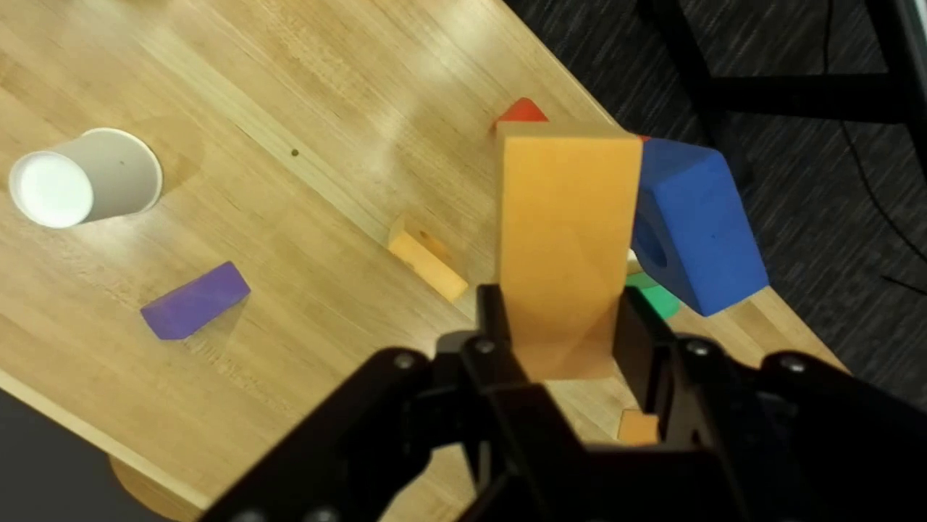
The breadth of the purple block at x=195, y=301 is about 4.2 centimetres.
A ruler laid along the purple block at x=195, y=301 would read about 9.7 centimetres.
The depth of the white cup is 39.6 centimetres.
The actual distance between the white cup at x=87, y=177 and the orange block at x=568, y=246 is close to 39.6 centimetres.
